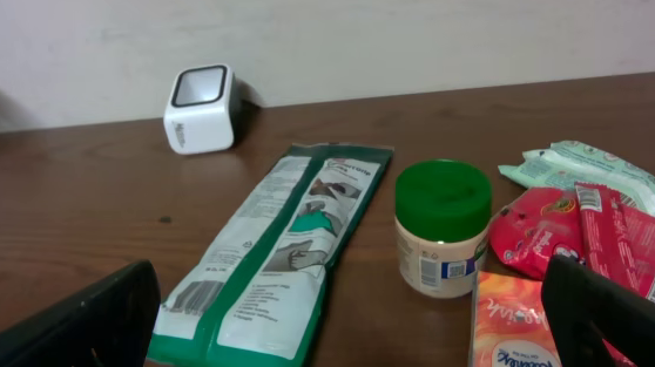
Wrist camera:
> Is the green-lidded jar @ 444,189 left or right of the gripper, and by how much?
a. left by 6.6 centimeters
b. right by 6.6 centimeters
b
> In order to align with the red packet @ 610,260, should the arm translate left or right?
a. right
b. left
a
> Compute the lateral displacement of the package @ 564,165 from the center of the fingertips.
a. right by 20.6 centimeters
b. left by 20.6 centimeters
a
> How far does the hand have to reach forward to get level with the red packet @ 610,260?
a. 19.1 centimeters
b. 12.4 centimeters
c. 29.4 centimeters
d. 8.0 centimeters
b
> Tell me the distance from the viewpoint to the green-lidded jar @ 444,189.
a. 55.0 centimeters
b. 25.7 centimeters
c. 12.0 centimeters
b
